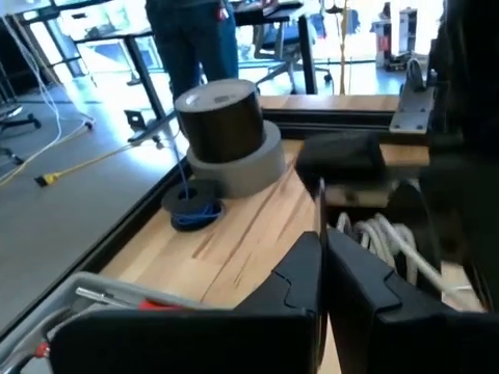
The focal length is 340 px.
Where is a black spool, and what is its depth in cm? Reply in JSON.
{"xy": [218, 108], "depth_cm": 39.5}
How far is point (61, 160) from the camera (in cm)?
271.6
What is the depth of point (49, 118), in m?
3.606
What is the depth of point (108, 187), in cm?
225.0
